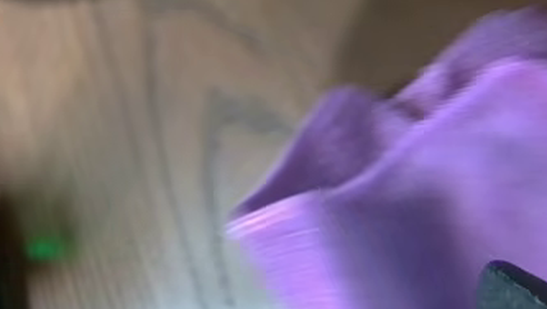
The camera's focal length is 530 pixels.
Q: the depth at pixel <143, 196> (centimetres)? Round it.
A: 27 cm
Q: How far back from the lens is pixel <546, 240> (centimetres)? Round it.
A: 16 cm
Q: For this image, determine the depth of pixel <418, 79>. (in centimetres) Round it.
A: 20 cm
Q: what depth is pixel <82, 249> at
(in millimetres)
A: 278 mm
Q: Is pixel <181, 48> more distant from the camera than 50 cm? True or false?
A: False
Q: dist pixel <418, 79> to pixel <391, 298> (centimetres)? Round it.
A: 8 cm
